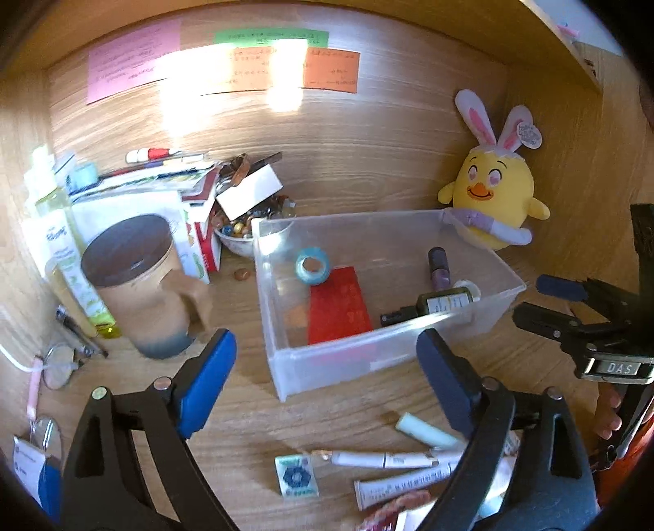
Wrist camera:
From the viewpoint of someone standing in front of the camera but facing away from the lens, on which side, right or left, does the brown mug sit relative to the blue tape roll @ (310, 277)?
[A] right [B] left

B

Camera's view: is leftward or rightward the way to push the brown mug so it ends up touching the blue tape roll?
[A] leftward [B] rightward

B

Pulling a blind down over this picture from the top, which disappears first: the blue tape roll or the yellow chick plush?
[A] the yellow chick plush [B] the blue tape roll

A

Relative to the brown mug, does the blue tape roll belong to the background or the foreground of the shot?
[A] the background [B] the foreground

A

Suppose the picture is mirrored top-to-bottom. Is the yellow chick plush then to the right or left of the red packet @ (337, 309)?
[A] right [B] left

A

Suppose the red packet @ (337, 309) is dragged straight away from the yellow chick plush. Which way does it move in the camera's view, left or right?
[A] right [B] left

B

